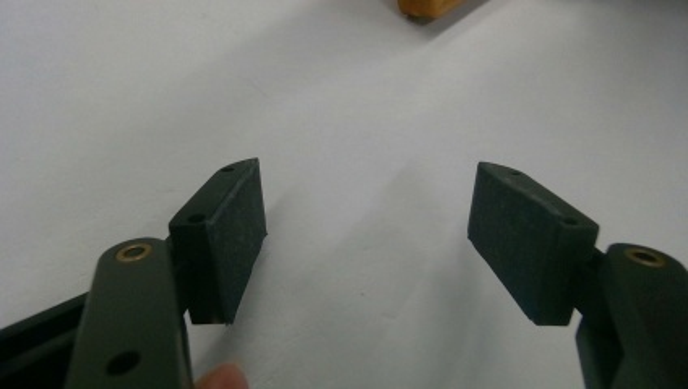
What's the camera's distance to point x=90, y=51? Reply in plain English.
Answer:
Its depth is about 5.4 in.
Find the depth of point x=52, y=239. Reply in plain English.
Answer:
Roughly 4.0 in.
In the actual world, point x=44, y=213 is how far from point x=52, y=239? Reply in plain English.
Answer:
Looks like 0.4 in.
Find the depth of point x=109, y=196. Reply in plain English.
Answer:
I'd estimate 4.4 in.
